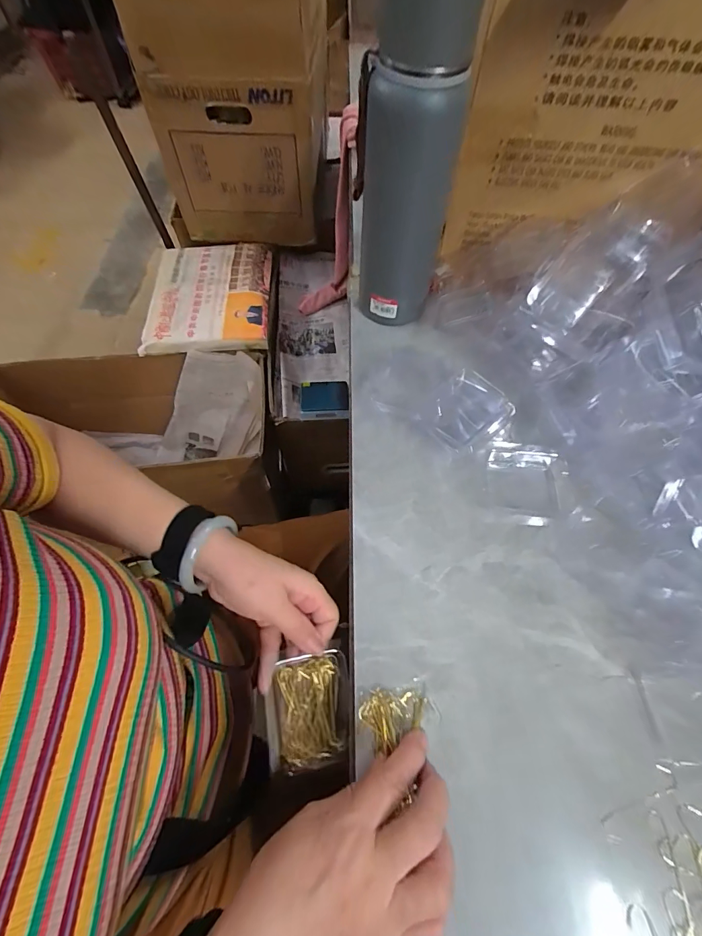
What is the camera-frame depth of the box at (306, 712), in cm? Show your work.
Edge pixels: (306, 655), (306, 771)
Actual span parallel to the image plane ≈ 9.4 cm
Span in the image = 771 - 655 = 116 px
Focal length ≈ 390 px
Distance = focal length · actual span / span in the image = 390 · 9.4 / 116 = 31.6 cm
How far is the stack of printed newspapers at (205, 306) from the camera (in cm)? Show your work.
Edge pixels: (150, 301), (269, 301)
Actual span parallel to the image plane ≈ 27.9 cm
Span in the image = 269 - 150 = 119 px
Distance = focal length · actual span / span in the image = 390 · 27.9 / 119 = 91.4 cm
